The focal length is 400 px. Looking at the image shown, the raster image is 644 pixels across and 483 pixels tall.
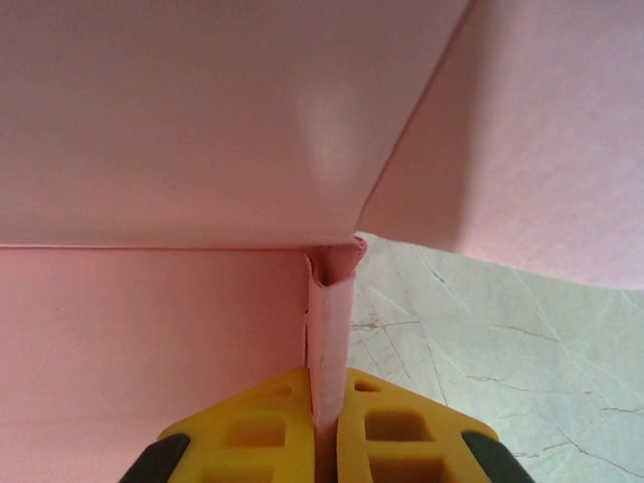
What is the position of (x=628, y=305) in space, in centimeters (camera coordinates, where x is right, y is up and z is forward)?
(10.1, -2.0, 12.7)

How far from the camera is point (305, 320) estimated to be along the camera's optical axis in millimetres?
105

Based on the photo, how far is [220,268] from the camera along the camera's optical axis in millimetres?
103

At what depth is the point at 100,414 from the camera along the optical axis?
10.6 cm

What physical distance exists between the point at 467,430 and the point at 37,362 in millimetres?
105

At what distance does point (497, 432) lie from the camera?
122 millimetres

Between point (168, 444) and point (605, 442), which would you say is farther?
point (605, 442)

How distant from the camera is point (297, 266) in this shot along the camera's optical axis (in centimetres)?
10.3

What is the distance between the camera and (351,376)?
0.08 meters

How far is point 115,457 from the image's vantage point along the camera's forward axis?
10.6 cm

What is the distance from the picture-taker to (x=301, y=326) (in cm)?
10.5

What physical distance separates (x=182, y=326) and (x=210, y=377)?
0.054 ft

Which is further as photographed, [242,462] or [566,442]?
[566,442]

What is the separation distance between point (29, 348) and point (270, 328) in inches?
2.45

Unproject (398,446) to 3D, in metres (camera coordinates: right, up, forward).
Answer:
(0.012, -0.031, 0.060)

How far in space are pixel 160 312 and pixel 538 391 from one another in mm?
117

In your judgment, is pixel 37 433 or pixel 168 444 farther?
pixel 37 433
